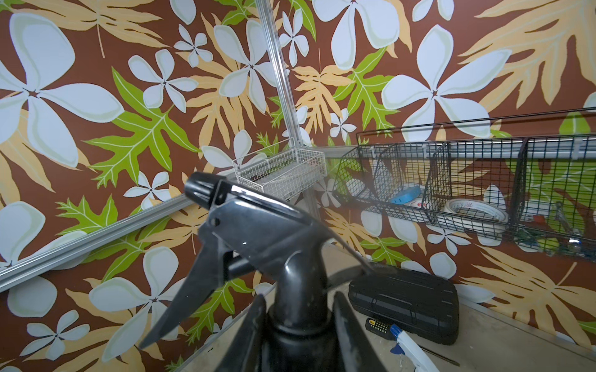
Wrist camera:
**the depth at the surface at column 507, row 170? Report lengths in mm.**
It's roughly 403 mm from the lens.

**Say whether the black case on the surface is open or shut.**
It is shut.

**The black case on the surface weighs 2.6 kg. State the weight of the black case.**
2.6 kg

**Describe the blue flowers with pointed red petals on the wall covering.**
The flowers are white with rounded petals.

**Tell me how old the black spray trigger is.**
Can't tell from the photo.

